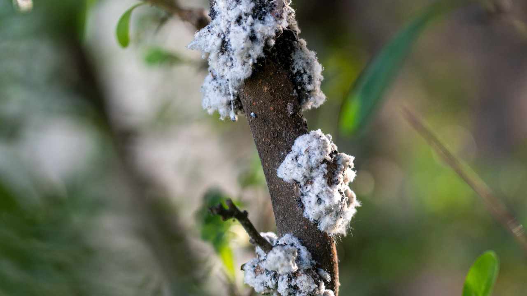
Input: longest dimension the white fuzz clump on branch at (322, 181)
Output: 1.2 inches.
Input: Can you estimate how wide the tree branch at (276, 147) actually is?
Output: 0.6 inches.
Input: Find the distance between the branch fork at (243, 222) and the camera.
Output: 7.5 inches.
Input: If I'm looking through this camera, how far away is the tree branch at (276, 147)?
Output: 7.7 inches.
